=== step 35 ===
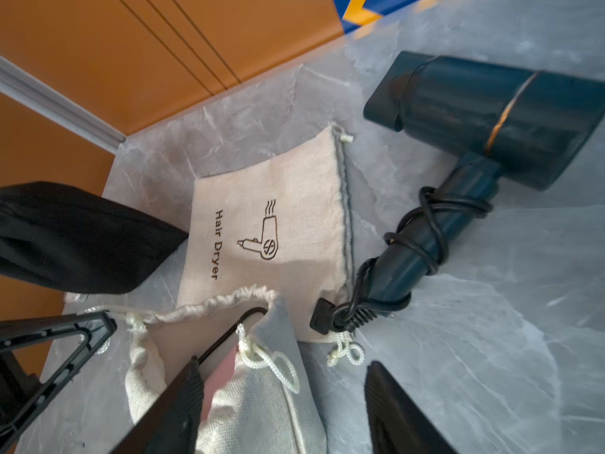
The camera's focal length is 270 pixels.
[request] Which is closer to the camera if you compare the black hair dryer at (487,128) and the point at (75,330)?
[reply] the point at (75,330)
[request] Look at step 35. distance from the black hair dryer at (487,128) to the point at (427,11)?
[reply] 0.214 meters
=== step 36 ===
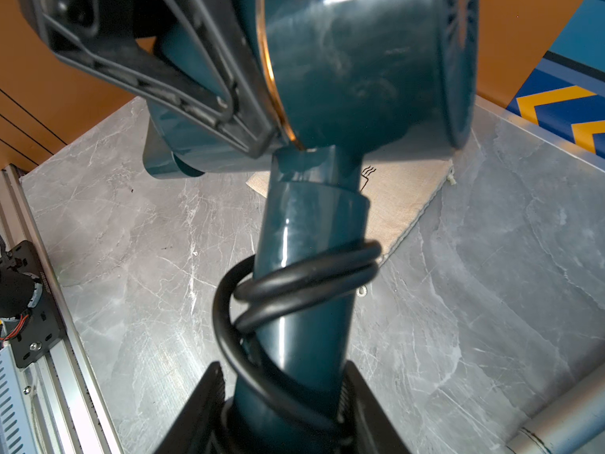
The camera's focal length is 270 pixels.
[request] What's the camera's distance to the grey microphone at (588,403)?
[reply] 0.280 meters
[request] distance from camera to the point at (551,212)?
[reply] 0.389 meters
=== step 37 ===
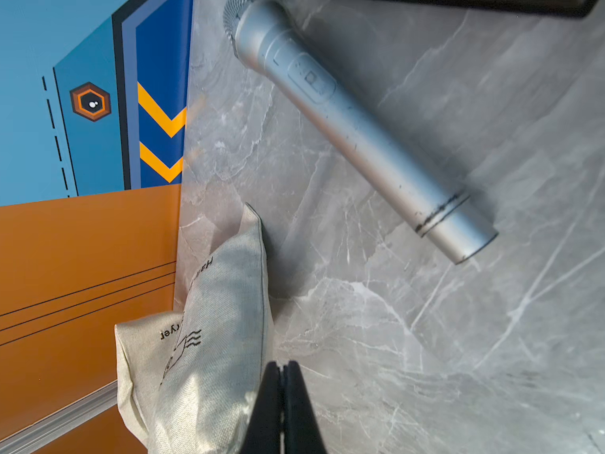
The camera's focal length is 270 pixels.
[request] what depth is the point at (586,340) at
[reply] 0.134 meters
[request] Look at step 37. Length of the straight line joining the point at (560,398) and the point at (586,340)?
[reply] 0.034 meters
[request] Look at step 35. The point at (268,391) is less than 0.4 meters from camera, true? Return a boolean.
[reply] true
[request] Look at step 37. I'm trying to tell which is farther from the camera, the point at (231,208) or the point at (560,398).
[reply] the point at (231,208)
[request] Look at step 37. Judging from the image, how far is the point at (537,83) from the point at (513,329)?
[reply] 0.115 meters
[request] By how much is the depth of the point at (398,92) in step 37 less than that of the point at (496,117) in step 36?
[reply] 0.294 meters
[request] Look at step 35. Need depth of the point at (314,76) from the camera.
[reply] 0.375 meters
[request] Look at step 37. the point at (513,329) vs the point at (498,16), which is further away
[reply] the point at (513,329)
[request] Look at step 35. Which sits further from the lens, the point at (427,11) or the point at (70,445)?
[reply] the point at (70,445)
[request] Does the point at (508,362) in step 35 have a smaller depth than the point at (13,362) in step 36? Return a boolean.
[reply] true
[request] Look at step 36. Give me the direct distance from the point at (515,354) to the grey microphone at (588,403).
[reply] 0.060 meters
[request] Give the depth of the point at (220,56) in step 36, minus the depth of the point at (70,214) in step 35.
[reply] -0.223 meters
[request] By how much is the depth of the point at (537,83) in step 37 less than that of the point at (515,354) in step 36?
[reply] 0.198 meters
